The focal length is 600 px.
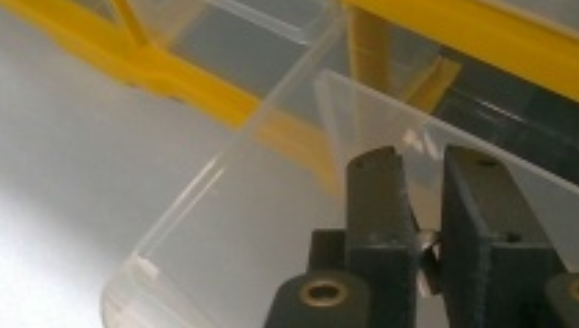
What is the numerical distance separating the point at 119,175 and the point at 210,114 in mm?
48

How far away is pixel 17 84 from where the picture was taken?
1.032 feet

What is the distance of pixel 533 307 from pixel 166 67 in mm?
222

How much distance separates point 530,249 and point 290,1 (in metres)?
0.12

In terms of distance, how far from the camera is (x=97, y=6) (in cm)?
28.6

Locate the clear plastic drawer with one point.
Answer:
[238, 257]

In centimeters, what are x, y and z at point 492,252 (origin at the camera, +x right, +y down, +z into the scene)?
(2.6, 1.1, 7.3)

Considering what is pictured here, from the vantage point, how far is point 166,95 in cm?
28.7

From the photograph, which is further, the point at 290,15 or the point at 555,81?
the point at 290,15

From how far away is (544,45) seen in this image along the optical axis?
123 millimetres

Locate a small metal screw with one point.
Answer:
(425, 246)

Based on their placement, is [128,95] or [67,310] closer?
[67,310]

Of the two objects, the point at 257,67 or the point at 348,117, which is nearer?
the point at 348,117

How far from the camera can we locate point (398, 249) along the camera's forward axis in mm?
78

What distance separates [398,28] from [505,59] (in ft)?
0.14

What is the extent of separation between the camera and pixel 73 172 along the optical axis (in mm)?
279

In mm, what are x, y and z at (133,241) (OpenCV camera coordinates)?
(-63, 32, 255)

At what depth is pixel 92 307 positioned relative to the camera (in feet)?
0.79

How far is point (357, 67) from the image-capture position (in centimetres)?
17.0
